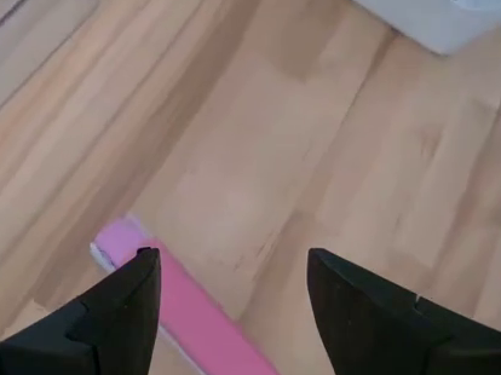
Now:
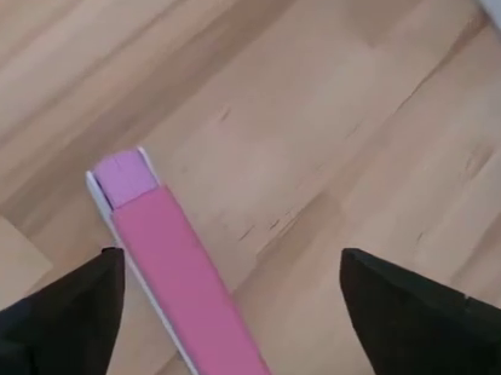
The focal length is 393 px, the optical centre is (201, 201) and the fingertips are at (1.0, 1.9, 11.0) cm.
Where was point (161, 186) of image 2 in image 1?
[152, 240]
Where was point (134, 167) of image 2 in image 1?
[127, 230]
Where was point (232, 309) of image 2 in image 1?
[240, 333]
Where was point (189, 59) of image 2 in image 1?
[154, 133]
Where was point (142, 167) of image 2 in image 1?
[133, 229]
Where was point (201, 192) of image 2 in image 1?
[191, 238]
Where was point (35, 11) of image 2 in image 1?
[25, 131]
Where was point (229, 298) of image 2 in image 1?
[235, 324]
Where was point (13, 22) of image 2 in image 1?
[10, 144]
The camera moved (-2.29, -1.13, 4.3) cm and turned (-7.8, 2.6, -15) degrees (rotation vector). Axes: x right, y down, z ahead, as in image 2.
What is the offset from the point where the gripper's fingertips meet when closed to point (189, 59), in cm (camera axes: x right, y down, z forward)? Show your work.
Match in image 1: (154, 133)
Lens distortion: small
With the camera's turn undone = (154, 133) rotated by (7.8, -2.6, 15) degrees = (161, 63)
Shift in x = 161 − 189 = -28 px
Pixels from centre = 161 − 201 = -40 px
Depth = (focal length × move right − pixels from centre × move ahead) / shift = (393 × (-2.29) − (-40) × 4.3) / (-28) = (-899.97 − (-172)) / (-28) = -727.97 / (-28) = 26.0 cm
Right of the camera = (x − centre x) × depth / focal length = (189 − 201) × 26.0 / 393 = -0.8 cm
Down from the camera = (y − centre y) × depth / focal length = (59 − 201) × 26.0 / 393 = -9.4 cm
From the fingertips = (right, down, depth) − fingertips = (-0.8, -9.4, 26.0) − (1.0, 1.9, 11.0) = (-1.8, -11.3, 15.0) cm
Between the fingers? no
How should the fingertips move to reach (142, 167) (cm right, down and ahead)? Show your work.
Match in image 1: (133, 229)
Lens distortion: small
With the camera's turn undone = (133, 229) rotated by (7.8, -2.6, 15) degrees = (116, 155)
Shift in x = 116 − 142 = -26 px
Pixels from centre = 116 − 201 = -85 px
Depth = (focal length × move right − pixels from centre × move ahead) / shift = (393 × (-2.29) − (-85) × 4.3) / (-26) = (-899.97 − (-365.5)) / (-26) = -534.47 / (-26) = 20.6 cm
Right of the camera = (x − centre x) × depth / focal length = (142 − 201) × 20.6 / 393 = -3.1 cm
Down from the camera = (y − centre y) × depth / focal length = (167 − 201) × 20.6 / 393 = -1.8 cm
From the fingertips = (right, down, depth) − fingertips = (-3.1, -1.8, 20.6) − (1.0, 1.9, 11.0) = (-4.1, -3.7, 9.6) cm
Between the fingers? no
